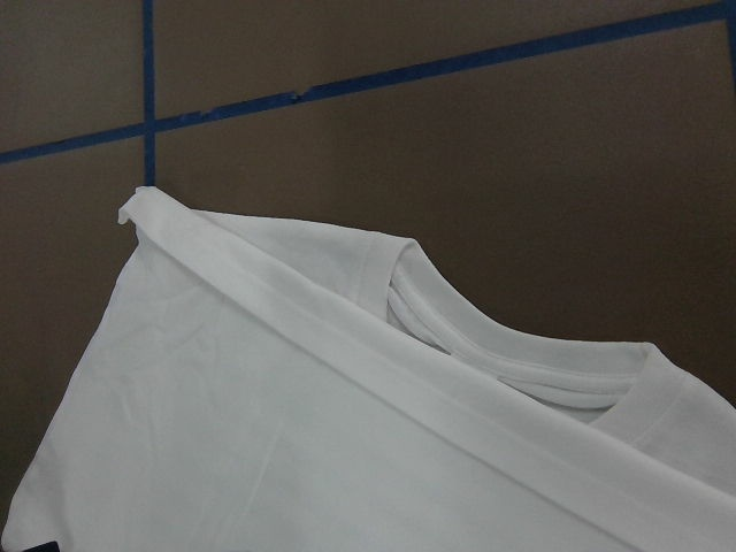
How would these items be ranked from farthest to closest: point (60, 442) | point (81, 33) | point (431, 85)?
1. point (81, 33)
2. point (60, 442)
3. point (431, 85)

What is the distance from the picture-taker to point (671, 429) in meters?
0.28

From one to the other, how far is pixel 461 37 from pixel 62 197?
332mm

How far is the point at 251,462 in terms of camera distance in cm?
35.2

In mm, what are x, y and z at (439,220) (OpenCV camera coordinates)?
(44, -34, 330)

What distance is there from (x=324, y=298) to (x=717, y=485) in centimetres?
23.7

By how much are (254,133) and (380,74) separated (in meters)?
0.10

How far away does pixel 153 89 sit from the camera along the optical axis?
16.19 inches

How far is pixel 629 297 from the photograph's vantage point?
0.29m

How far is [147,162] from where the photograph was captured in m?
0.41

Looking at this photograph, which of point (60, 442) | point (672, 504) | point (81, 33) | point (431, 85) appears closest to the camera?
point (672, 504)

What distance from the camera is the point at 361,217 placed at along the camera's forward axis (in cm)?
34.7

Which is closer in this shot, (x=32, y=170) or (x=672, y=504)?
(x=672, y=504)

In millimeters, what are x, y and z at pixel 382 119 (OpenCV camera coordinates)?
(8, -102, 348)

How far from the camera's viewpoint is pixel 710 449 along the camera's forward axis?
269 mm

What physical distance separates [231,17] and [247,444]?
30.7cm

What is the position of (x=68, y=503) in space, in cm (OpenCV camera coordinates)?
(-21.9, 16.7, 38.5)

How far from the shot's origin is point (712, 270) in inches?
11.07

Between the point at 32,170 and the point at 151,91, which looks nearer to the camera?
the point at 151,91

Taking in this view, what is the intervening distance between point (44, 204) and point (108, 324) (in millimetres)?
124

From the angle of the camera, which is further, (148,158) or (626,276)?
(148,158)

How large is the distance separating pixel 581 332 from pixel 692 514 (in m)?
0.10

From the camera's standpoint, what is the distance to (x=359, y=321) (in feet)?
1.11
